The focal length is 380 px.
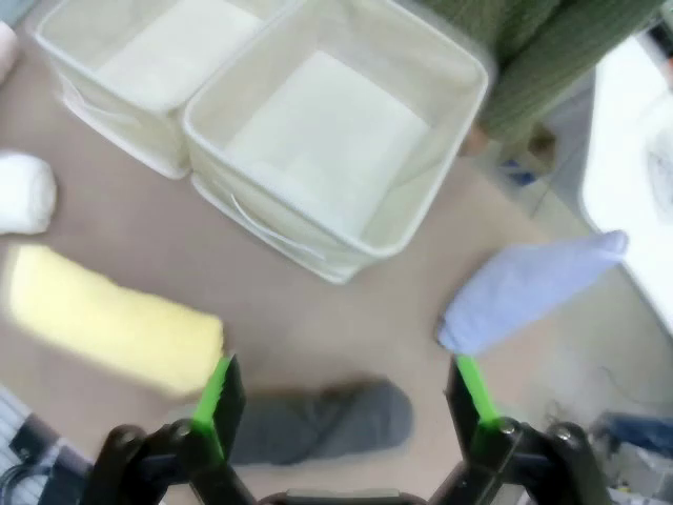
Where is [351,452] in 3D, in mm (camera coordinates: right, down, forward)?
(10, 189, 344)

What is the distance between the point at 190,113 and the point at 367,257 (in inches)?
7.46

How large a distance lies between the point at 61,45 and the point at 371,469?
62.6cm

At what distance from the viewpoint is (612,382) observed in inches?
69.66

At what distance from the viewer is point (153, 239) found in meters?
0.384

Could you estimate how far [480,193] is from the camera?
1.730ft

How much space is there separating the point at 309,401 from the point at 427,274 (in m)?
0.222

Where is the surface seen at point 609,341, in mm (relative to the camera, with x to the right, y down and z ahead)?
(1552, 467, 1804)

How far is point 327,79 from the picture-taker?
472 millimetres

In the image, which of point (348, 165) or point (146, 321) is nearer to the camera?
point (146, 321)

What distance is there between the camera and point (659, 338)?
6.582 feet

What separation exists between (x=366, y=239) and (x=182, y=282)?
20.7 cm

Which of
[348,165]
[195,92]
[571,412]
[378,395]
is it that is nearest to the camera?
[195,92]

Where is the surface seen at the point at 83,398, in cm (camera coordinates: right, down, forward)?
(-28.3, 15.1, 33.3)

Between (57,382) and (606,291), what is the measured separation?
7.881ft

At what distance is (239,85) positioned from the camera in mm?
339

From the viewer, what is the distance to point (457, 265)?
497 millimetres

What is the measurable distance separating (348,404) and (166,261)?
0.243m

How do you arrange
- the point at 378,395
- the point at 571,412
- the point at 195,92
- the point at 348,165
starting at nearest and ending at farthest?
the point at 195,92 < the point at 378,395 < the point at 348,165 < the point at 571,412

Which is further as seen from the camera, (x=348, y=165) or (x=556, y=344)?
(x=556, y=344)

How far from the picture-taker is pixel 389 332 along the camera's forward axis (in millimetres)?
453

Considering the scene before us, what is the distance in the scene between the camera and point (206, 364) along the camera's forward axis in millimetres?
321

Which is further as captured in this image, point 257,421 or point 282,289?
point 282,289
